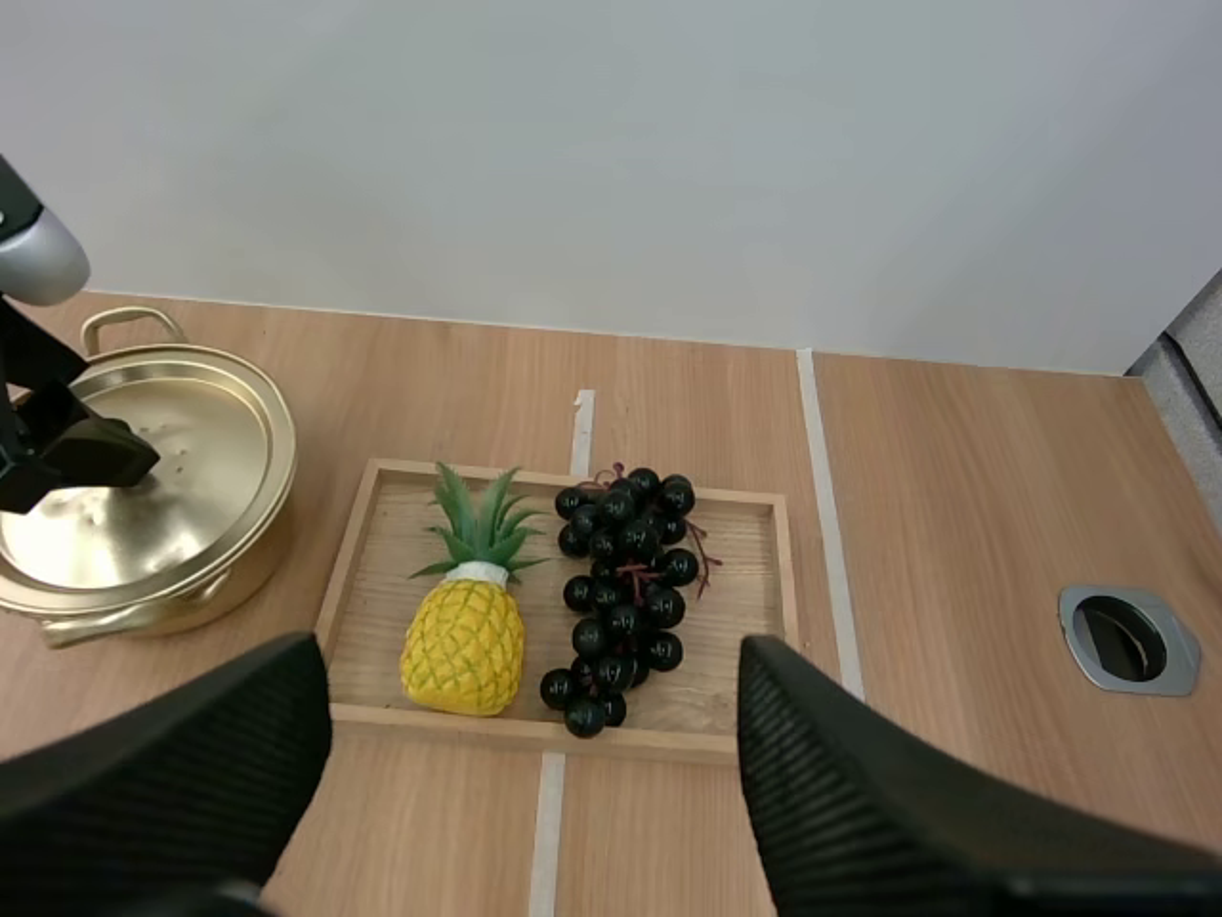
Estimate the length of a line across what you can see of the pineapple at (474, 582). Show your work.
True span ≈ 12.1 cm
Endpoints: (453, 711), (490, 484)
Apparent span = √((490 − 453)² + (711 − 484)²) = 230 px
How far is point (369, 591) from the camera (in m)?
0.423
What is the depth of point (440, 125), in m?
0.436
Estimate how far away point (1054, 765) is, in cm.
39.9
